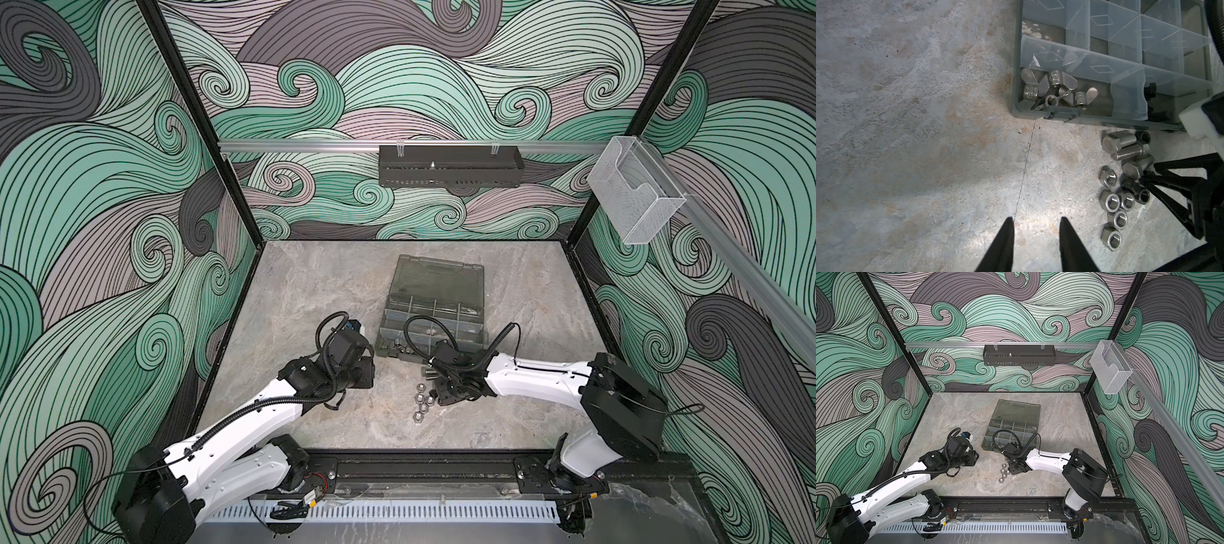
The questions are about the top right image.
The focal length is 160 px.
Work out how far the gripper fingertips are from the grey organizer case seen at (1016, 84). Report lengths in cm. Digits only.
11.4
